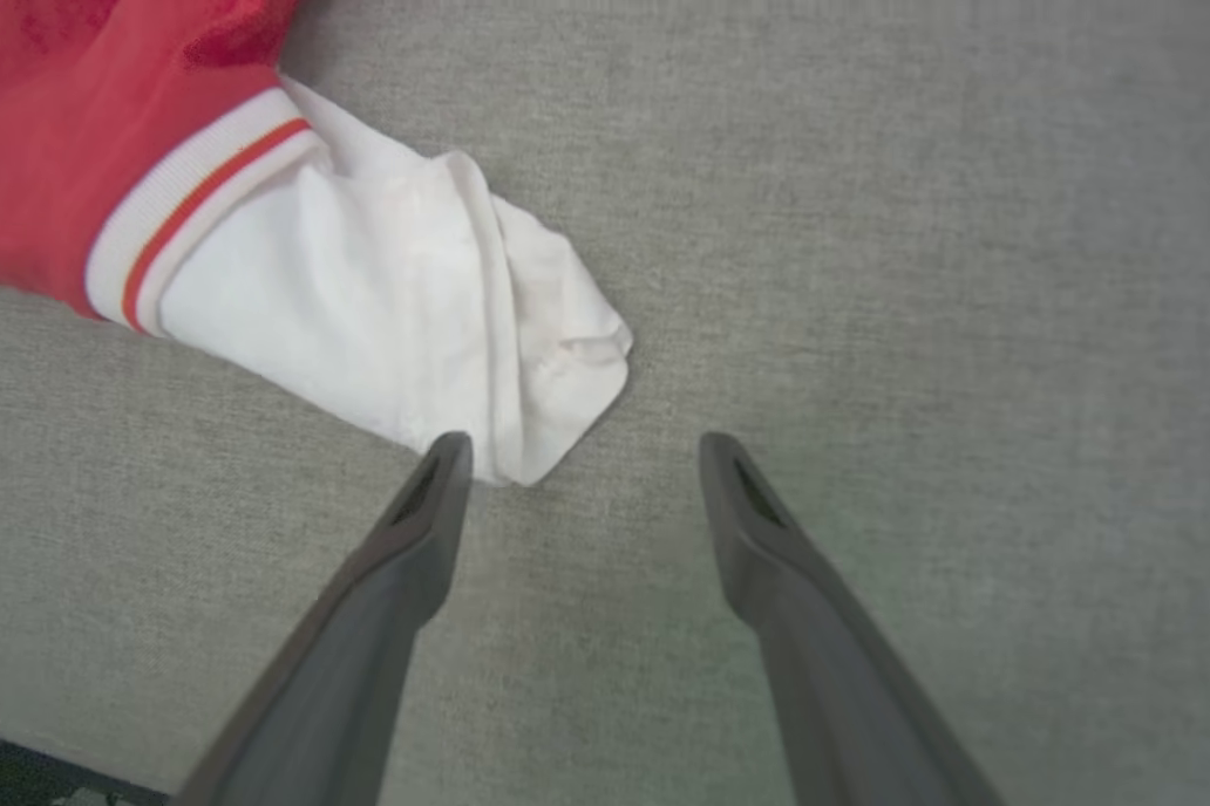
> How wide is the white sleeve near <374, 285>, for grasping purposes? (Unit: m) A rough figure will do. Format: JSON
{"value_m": 0.06}
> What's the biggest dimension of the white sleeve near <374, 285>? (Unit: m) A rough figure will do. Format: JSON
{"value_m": 0.09}
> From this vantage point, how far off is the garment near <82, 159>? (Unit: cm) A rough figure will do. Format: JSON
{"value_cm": 12}
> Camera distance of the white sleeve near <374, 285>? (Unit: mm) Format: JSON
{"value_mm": 122}
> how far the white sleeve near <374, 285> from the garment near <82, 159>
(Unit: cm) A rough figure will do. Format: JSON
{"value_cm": 7}
